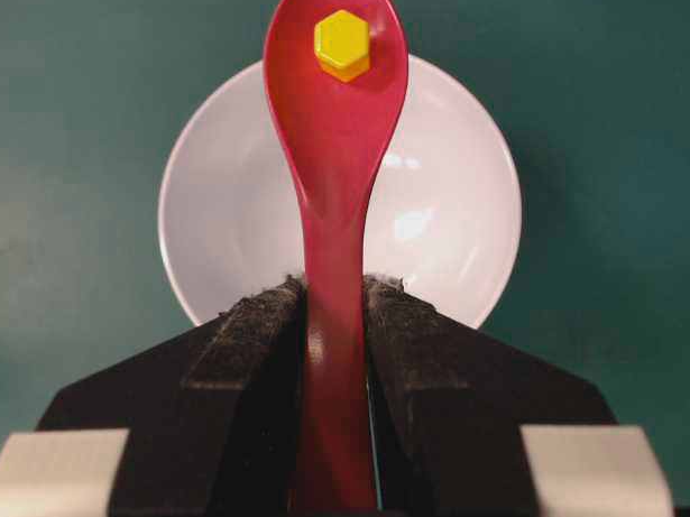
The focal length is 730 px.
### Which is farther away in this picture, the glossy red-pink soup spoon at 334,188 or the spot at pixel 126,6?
the spot at pixel 126,6

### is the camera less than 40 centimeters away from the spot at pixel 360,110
yes

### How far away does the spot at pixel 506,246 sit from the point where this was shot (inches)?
12 inches

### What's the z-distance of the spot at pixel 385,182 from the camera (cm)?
37 centimeters

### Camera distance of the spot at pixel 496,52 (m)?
0.39 meters

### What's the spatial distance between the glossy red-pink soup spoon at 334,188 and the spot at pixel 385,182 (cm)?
21 centimeters

